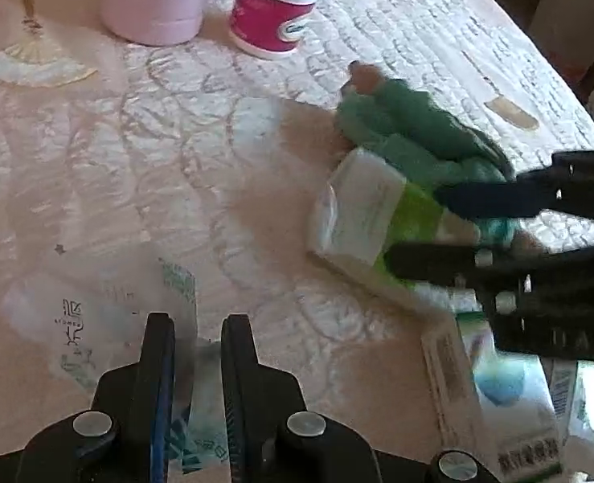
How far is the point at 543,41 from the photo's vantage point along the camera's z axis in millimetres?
1479

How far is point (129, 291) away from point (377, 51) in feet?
1.034

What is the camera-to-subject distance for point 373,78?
0.908 feet

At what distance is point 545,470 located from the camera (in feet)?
0.587

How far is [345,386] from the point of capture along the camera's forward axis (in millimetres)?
199

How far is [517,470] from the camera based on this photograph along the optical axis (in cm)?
17.4

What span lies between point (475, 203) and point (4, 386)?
215mm

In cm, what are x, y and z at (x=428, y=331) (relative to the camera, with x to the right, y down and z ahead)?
(6.3, 4.2, 22.6)

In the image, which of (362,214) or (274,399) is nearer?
(274,399)

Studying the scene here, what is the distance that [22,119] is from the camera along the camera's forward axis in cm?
20.7

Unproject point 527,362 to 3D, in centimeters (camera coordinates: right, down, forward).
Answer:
(10.9, 5.6, 20.8)

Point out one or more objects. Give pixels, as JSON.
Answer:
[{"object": "crumpled clear wrapper", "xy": [106, 323]}]

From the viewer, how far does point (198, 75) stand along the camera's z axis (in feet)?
0.894

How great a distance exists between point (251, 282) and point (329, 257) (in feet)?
0.132

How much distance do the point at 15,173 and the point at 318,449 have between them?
0.601ft

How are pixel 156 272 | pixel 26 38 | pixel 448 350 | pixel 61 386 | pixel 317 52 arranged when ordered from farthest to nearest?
pixel 317 52
pixel 26 38
pixel 448 350
pixel 61 386
pixel 156 272

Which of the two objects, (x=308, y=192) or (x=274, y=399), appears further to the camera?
(x=308, y=192)

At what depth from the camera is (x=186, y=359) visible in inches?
4.70
